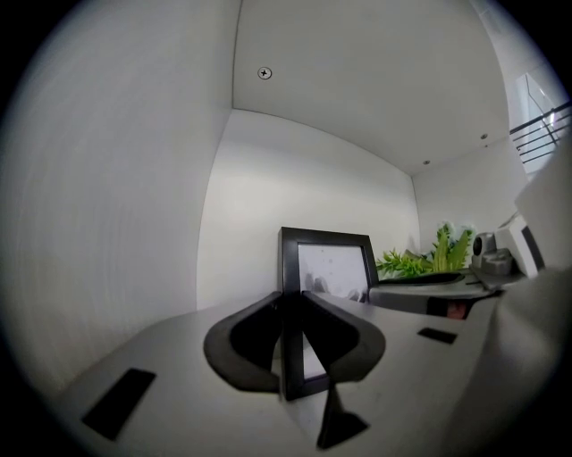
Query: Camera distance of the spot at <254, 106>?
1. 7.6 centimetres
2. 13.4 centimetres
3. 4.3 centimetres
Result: 2
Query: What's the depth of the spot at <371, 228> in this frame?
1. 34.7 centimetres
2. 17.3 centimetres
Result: 2
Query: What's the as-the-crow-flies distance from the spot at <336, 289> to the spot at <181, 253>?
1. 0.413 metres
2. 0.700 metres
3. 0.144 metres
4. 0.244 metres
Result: 3
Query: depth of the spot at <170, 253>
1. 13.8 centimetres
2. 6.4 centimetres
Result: 2
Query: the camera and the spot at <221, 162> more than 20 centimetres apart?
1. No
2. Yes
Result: 1
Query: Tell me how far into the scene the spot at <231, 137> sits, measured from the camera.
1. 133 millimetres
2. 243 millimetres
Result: 1
